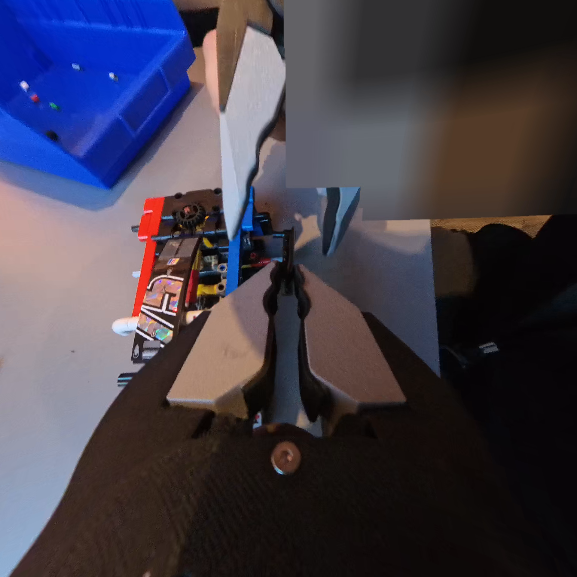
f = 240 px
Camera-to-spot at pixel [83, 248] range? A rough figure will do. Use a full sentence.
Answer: Relative to the camera, the spot at pixel [83, 248] sits at a depth of 24 cm.
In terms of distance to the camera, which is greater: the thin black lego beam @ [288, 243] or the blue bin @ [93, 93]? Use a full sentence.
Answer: Out of the thin black lego beam @ [288, 243] and the blue bin @ [93, 93], the one further from the camera is the blue bin.
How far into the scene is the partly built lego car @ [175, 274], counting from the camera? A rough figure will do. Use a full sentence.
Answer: The partly built lego car @ [175, 274] has a depth from the camera of 14 cm.
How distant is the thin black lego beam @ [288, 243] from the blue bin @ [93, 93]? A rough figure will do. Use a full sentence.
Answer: The Euclidean distance from the blue bin @ [93, 93] to the thin black lego beam @ [288, 243] measures 41 cm.
